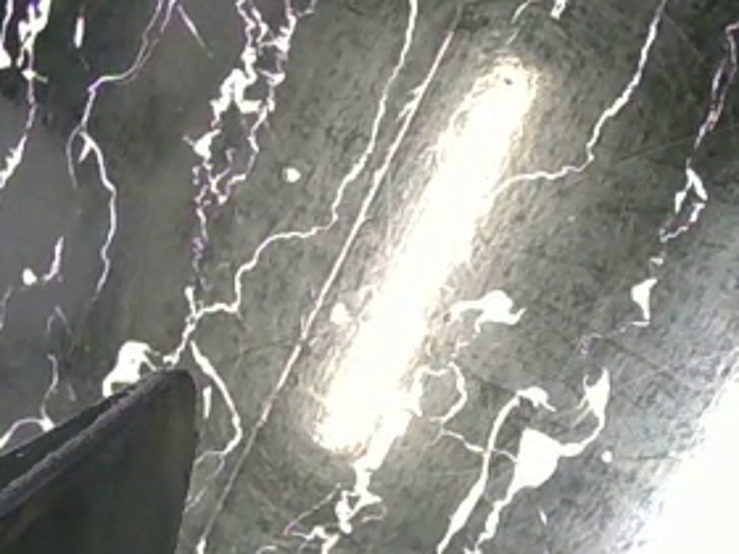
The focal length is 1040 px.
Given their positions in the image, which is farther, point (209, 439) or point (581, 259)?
point (209, 439)

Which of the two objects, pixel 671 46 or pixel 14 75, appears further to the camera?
pixel 14 75

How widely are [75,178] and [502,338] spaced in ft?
0.577

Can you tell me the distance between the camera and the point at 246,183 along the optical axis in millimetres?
358

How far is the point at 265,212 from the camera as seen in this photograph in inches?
14.01

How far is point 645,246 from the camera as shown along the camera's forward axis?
293 mm

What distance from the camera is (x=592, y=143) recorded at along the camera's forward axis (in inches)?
11.71

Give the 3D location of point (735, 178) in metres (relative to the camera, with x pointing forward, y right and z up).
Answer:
(0.278, 0.102, 0.028)

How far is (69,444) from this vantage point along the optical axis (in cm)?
11.8

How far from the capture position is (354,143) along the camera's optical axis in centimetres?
33.6

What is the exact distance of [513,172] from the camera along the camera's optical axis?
311mm

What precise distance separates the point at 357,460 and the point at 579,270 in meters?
0.102

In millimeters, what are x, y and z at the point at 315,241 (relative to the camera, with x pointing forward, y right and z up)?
(348, -17, 12)

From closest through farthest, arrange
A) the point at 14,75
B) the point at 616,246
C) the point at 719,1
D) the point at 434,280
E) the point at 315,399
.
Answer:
the point at 719,1
the point at 616,246
the point at 434,280
the point at 315,399
the point at 14,75

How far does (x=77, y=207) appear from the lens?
39.6 centimetres

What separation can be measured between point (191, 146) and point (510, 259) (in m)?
0.124

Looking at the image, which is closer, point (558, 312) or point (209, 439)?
point (558, 312)

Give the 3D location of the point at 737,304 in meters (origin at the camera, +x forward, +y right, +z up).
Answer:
(0.282, 0.104, -0.008)

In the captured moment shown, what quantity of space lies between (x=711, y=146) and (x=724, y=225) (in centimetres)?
2.3

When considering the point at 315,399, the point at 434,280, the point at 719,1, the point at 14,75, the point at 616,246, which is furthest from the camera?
the point at 14,75

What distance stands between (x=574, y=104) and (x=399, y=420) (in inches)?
4.61

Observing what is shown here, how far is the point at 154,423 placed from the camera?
13.6 centimetres

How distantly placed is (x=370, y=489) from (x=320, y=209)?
9.5 centimetres
